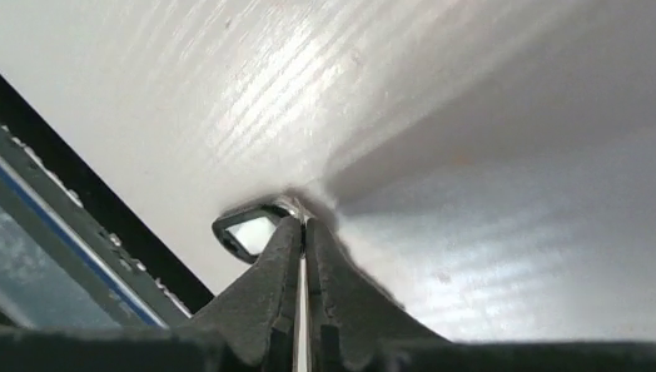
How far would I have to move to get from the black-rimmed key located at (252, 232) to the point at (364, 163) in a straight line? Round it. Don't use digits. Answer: six centimetres
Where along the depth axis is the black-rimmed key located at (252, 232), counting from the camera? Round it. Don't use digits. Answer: eighteen centimetres
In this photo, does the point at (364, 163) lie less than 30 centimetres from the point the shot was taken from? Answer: yes
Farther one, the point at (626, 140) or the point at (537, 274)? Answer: the point at (537, 274)
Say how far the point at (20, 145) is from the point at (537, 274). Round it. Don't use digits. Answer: twenty-four centimetres
